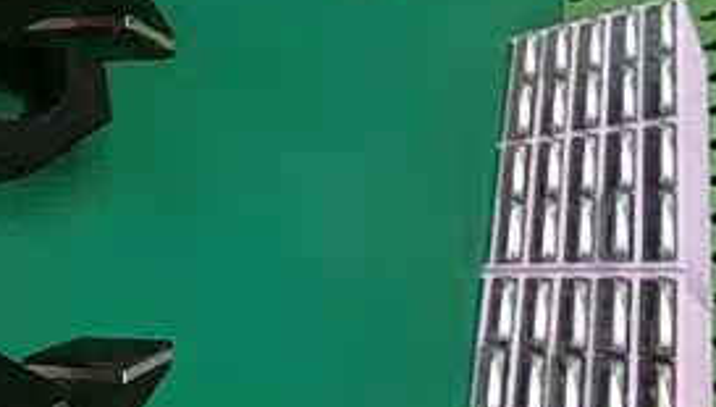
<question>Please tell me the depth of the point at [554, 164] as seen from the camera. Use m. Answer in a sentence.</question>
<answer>In camera coordinates, the point at [554, 164] has a depth of 0.648 m.</answer>
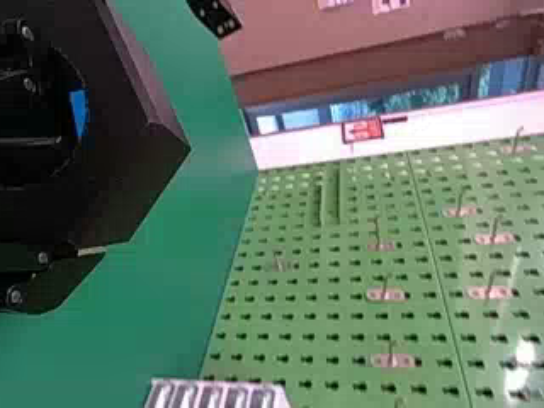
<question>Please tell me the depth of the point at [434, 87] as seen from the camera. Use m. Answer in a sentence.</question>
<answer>In camera coordinates, the point at [434, 87] has a depth of 4.006 m.</answer>
